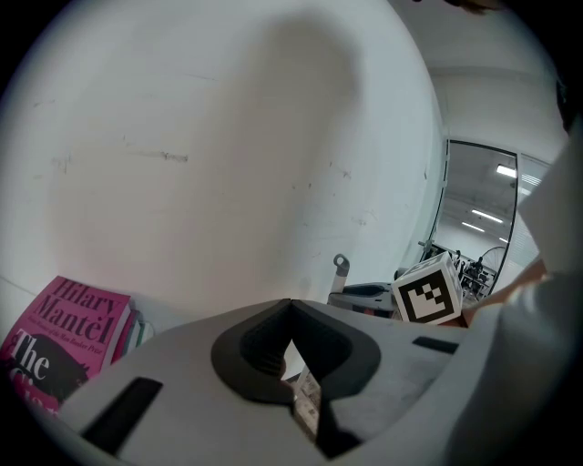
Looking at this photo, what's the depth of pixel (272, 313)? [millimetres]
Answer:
83mm.
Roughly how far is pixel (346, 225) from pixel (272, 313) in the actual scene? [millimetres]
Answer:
268mm.
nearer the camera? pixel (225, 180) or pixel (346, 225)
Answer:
Pixel (225, 180).
